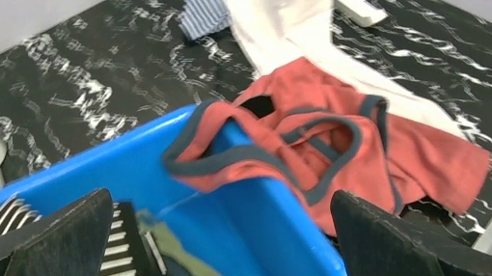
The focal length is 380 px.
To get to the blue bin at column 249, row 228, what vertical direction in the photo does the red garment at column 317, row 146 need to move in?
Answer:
Down.
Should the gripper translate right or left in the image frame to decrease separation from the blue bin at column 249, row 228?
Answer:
Right.
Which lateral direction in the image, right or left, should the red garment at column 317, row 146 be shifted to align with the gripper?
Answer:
Left.
